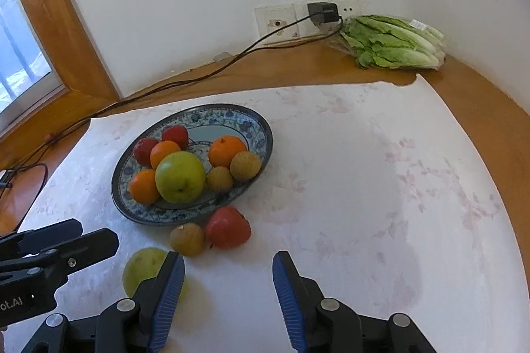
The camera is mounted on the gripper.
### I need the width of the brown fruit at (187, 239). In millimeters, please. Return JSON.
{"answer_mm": 28}

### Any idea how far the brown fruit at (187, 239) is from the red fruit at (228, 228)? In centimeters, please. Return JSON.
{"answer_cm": 3.2}

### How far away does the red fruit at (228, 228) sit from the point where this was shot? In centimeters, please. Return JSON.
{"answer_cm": 17.2}

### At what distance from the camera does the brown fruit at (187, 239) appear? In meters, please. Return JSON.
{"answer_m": 0.179}

